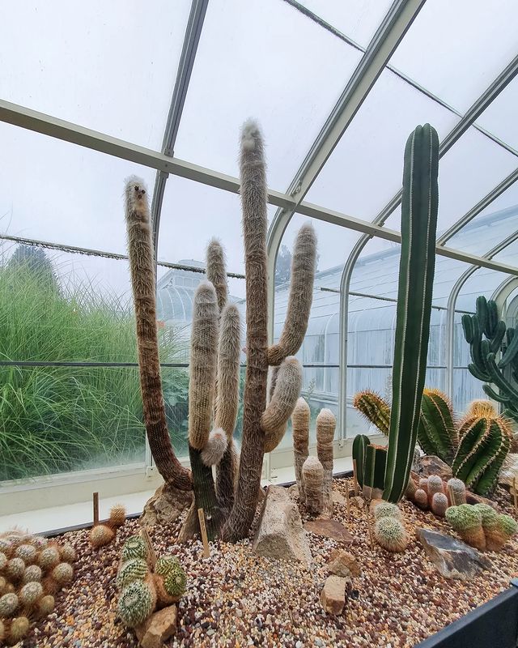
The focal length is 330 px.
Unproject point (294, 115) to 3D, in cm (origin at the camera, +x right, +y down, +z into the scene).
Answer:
(22, -131, 204)

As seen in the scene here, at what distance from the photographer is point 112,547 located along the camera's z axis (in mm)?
1216

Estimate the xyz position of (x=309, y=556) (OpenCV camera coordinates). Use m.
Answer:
(0.18, 0.81, 1.13)

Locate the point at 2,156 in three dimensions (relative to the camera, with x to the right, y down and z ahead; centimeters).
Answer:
(-136, -89, 173)

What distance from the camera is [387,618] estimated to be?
2.95 feet

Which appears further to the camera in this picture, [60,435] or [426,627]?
[60,435]

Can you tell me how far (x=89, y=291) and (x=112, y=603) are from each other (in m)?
1.81

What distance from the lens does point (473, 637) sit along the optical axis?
803mm

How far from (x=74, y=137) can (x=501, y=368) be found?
14.5ft

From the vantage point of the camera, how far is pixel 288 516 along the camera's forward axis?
4.07 ft

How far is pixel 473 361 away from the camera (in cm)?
354

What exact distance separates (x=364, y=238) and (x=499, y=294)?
345cm

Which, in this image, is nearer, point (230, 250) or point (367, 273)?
point (230, 250)

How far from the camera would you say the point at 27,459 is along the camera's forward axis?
201 cm

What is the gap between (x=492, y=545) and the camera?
1.24 metres

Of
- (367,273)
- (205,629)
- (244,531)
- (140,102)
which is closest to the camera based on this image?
(205,629)

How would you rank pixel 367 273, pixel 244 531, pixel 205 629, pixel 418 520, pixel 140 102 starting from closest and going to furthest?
pixel 205 629 < pixel 244 531 < pixel 418 520 < pixel 140 102 < pixel 367 273

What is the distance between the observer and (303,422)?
157 cm

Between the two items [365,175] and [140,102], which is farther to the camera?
[365,175]

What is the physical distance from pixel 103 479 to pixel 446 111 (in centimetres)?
345

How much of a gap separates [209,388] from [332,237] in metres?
2.21

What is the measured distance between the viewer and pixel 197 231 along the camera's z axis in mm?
2379

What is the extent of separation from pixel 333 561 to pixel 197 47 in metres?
2.25
